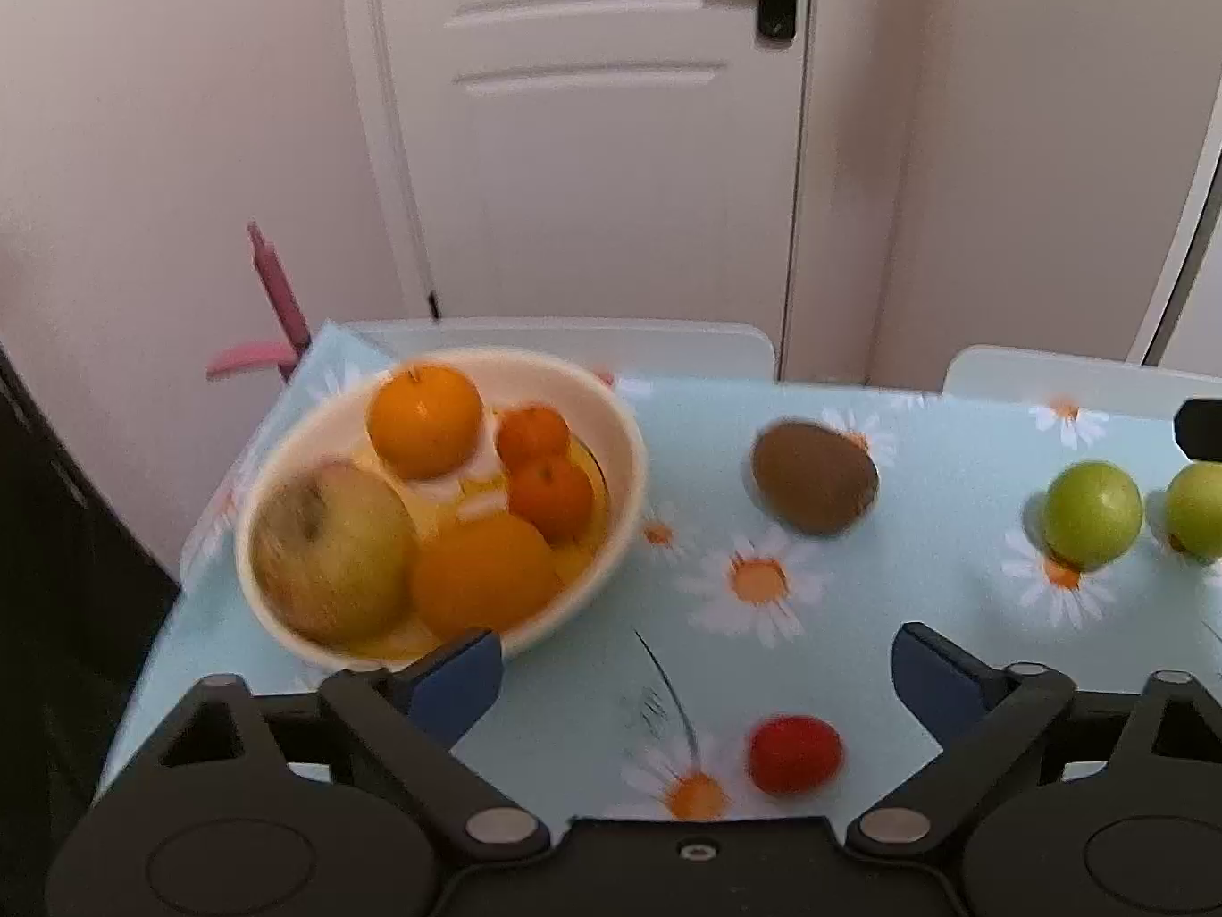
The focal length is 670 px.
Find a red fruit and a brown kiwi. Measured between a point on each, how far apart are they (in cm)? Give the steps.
Red fruit: at (794, 752), depth ≈ 21.5 cm
Brown kiwi: at (819, 482), depth ≈ 29.7 cm
Difference across the image ≈ 9.6 cm
Depth difference = 29.7 − 21.5 = 8.2 cm
Straight-line distance = √(difference across the image² + depth difference²) = √(9.6² + 8.2²) = 12.6 cm
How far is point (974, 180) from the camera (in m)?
0.75
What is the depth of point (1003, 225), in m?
0.67
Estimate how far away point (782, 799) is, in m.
0.23
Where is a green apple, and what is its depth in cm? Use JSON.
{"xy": [1092, 514], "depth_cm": 27.3}
